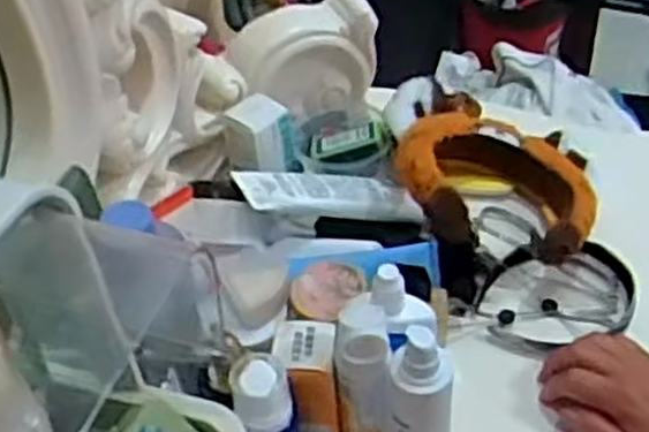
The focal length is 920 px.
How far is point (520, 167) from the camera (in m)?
0.795
